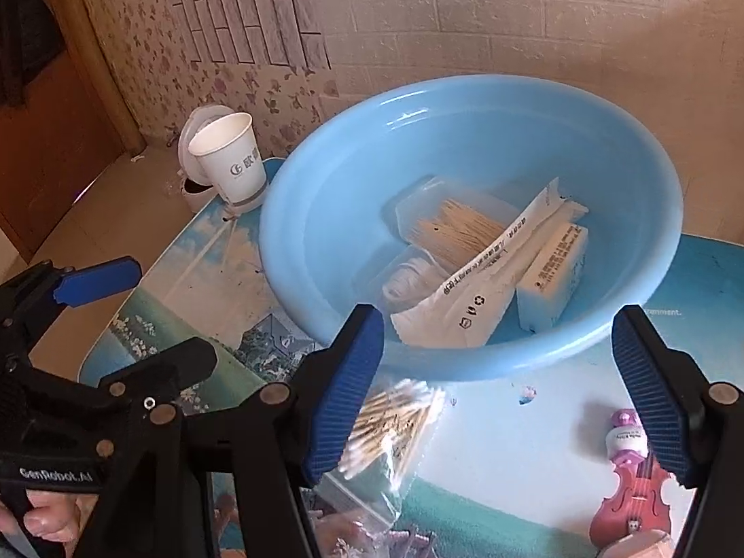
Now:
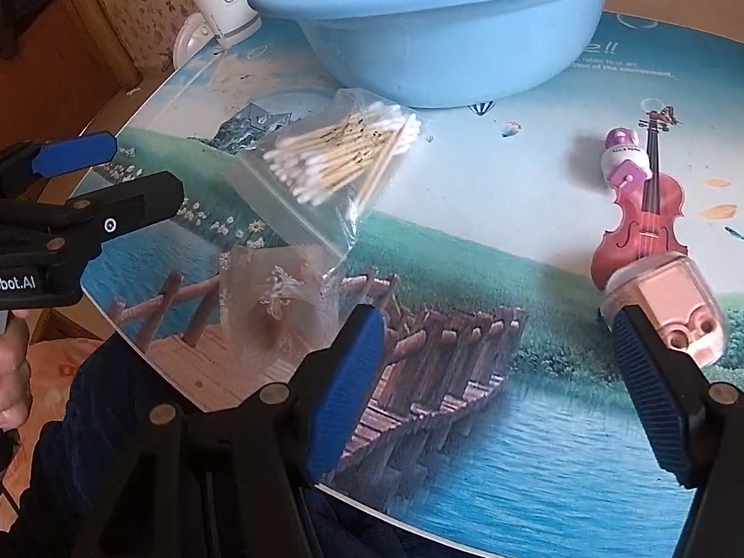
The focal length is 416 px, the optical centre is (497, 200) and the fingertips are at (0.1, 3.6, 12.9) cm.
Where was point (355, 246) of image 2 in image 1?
[399, 514]
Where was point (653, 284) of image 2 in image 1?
out of view
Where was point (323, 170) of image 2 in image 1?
[365, 448]
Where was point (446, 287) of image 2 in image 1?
[474, 545]
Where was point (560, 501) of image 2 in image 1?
out of view
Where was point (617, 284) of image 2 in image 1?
out of view
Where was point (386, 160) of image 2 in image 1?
[419, 433]
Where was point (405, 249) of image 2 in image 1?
[439, 512]
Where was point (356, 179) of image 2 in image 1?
[393, 450]
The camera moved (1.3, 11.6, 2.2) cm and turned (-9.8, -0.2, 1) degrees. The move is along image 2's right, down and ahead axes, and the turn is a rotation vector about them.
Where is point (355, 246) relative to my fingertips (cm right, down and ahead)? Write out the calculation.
Match in image 1: (399, 514)
Lens distortion: too large to triangulate
Depth by eye ≈ 18.6 cm
Right of the camera ≈ -6.6 cm
Down from the camera ≈ 2.1 cm
Offset = (right, down, depth) − fingertips = (-6.6, 2.1, 18.6) − (0.1, 3.6, 12.9) = (-6.7, -1.5, 5.7) cm
Between the fingers? no
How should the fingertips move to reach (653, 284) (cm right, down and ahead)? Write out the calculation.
Match in image 1: out of view, so can't triangulate
Depth by eye ≈ 13.6 cm
Right of the camera ≈ 5.4 cm
Down from the camera ≈ 2.9 cm
Offset = (right, down, depth) − fingertips = (5.4, 2.9, 13.6) − (0.1, 3.6, 12.9) = (5.3, -0.7, 0.7) cm
Between the fingers? no
